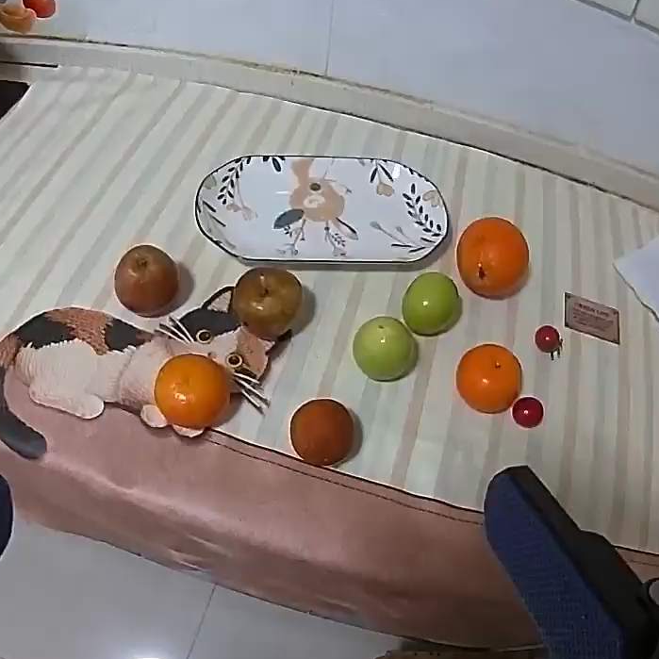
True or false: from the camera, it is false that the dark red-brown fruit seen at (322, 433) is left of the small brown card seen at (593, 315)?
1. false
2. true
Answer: 1. false
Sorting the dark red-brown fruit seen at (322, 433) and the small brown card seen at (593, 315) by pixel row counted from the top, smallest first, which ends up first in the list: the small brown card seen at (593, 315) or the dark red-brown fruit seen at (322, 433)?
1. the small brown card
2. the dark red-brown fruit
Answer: 1. the small brown card
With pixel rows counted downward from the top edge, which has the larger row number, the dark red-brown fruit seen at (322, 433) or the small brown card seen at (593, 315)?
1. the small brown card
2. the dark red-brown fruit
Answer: 2. the dark red-brown fruit
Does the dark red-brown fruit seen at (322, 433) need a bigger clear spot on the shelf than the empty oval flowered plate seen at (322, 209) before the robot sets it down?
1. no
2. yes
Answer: 1. no
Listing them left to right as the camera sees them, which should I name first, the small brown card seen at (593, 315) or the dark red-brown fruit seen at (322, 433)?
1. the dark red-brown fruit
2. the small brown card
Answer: 1. the dark red-brown fruit
